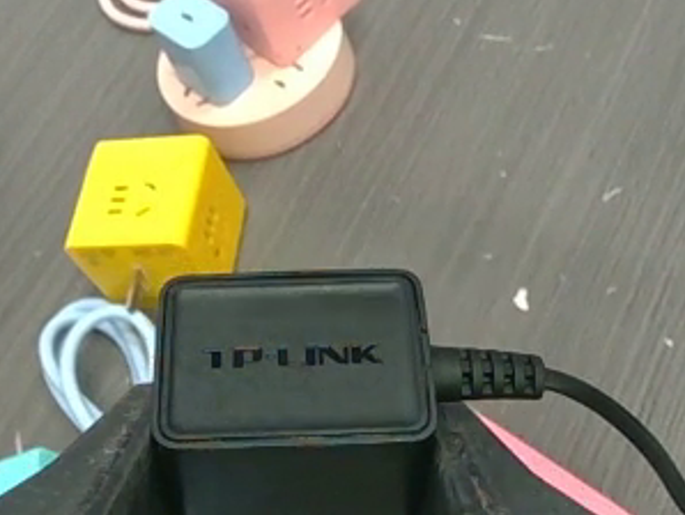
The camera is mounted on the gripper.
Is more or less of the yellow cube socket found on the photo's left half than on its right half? more
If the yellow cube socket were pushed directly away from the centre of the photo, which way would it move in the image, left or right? left
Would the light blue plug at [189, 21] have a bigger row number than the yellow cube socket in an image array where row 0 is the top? no
